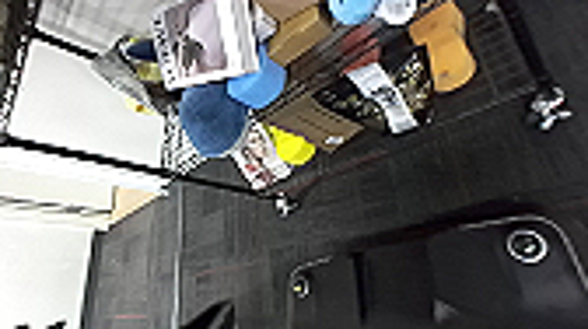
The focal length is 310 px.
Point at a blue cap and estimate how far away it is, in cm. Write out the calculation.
Position in the image: (211, 113)
Edge pixels: (185, 91), (237, 142)
Size in the image = √((237 − 185)² + (142 − 91)²) = 73 px
Real size ≈ 15.2 cm
Distance from the camera = focal length × real size / size in the image = 310 × 15.2 / 73 = 64.5 cm
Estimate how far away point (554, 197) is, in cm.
72.8
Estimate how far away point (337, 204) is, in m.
1.175
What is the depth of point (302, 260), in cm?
124.5
